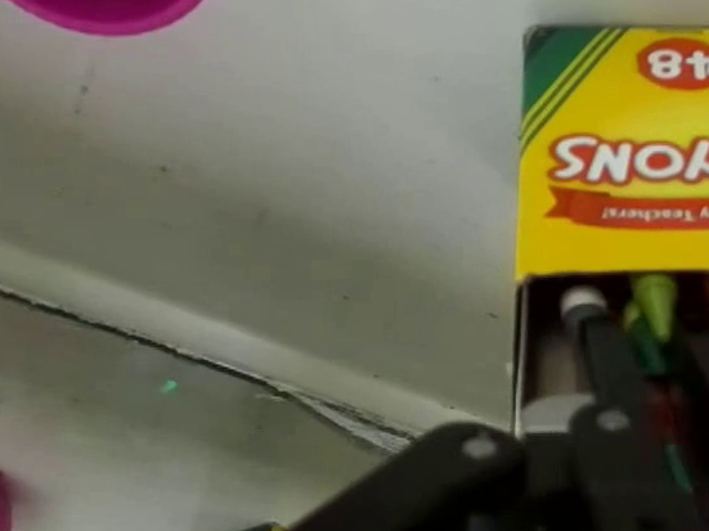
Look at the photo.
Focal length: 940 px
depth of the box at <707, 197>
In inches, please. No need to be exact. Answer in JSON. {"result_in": 7}
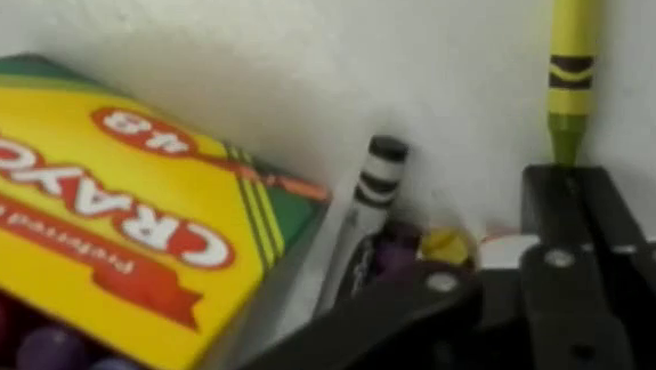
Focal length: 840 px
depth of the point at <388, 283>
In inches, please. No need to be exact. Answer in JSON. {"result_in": 5}
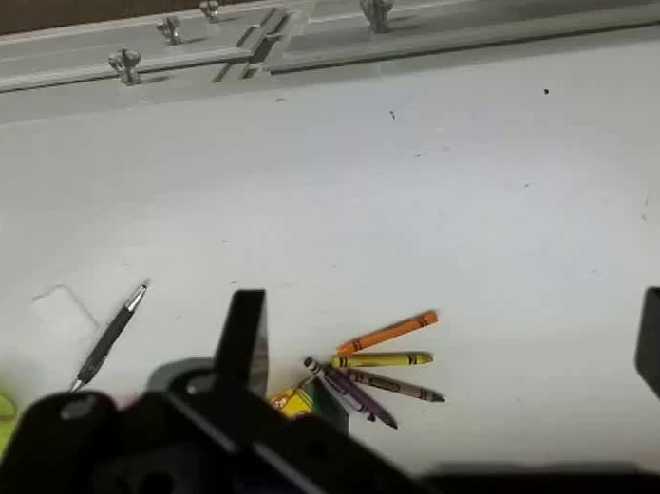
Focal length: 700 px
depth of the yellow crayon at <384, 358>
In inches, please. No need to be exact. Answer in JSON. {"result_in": 24}
